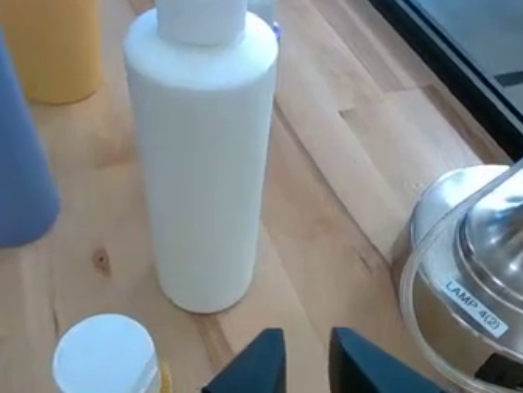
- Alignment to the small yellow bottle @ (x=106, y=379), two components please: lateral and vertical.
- Left by 5.3 centimeters and down by 1.7 centimeters.
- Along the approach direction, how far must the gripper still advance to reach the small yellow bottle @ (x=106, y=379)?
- About 1.7 centimeters.
